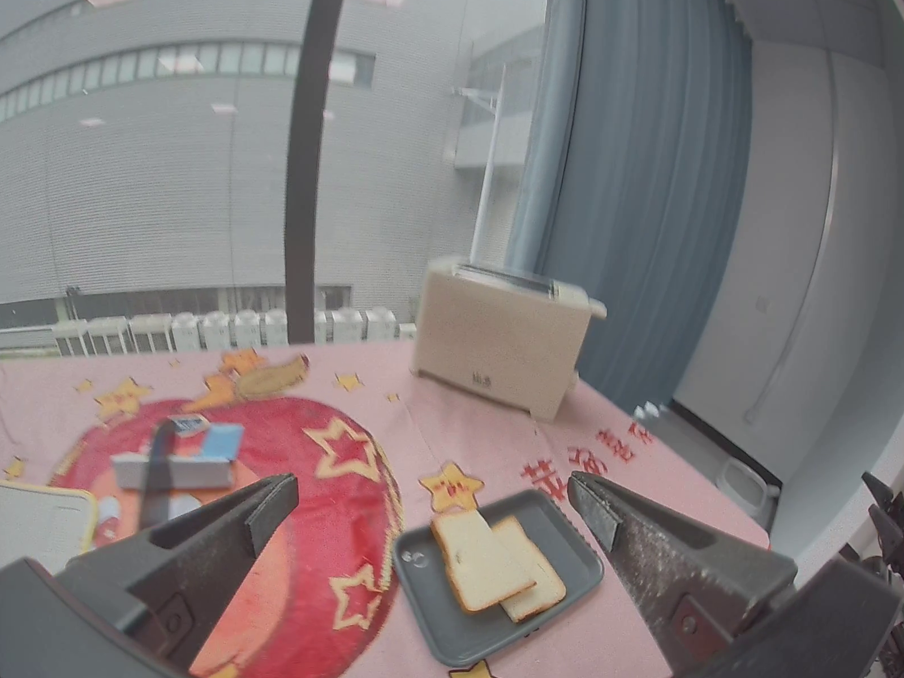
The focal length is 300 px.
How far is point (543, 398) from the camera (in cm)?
34.7
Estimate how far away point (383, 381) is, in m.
0.37
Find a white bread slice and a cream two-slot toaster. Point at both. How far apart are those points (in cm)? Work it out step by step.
White bread slice: at (485, 573), depth ≈ 15.8 cm
Cream two-slot toaster: at (499, 334), depth ≈ 36.2 cm
Difference across the image ≈ 16.2 cm
Depth difference = 36.2 - 15.8 = 20.4 cm
Distance = sqrt(difference across the image^2 + depth difference^2) = sqrt(16.2^2 + 20.4^2) = 26.0 cm
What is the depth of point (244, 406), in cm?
27.8
